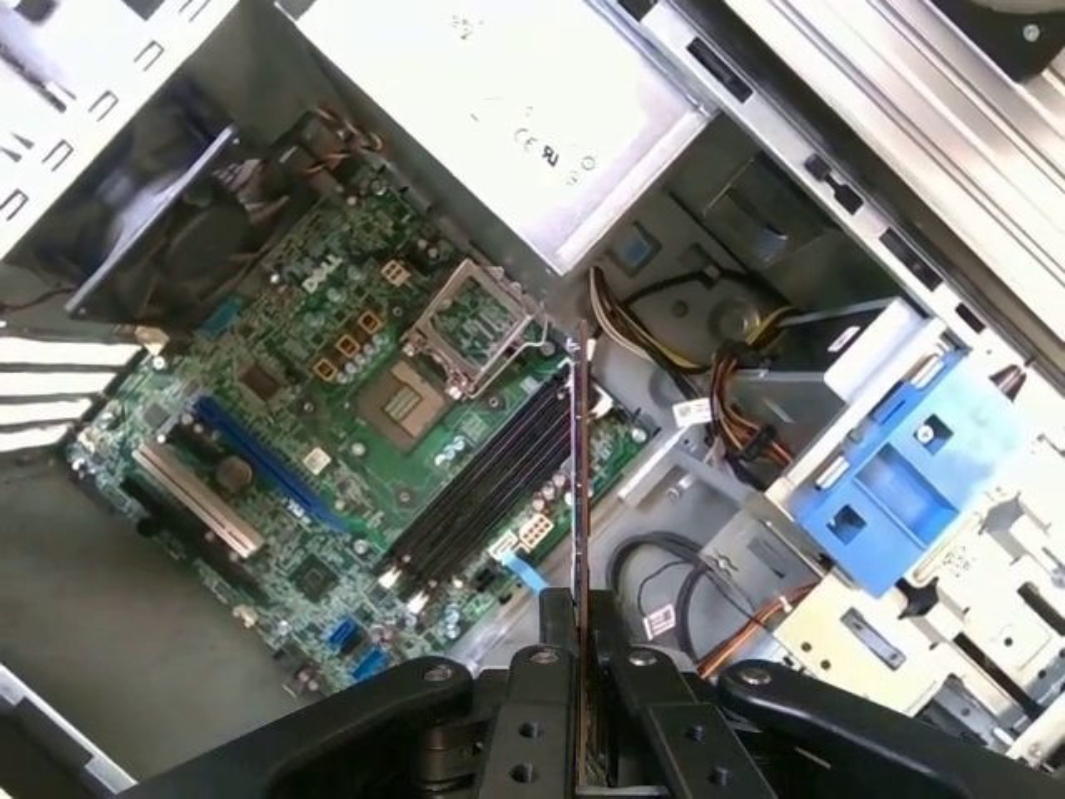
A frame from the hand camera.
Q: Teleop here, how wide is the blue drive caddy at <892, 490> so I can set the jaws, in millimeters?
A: 45 millimeters
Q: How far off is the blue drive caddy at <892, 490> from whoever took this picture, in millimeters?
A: 232 millimeters
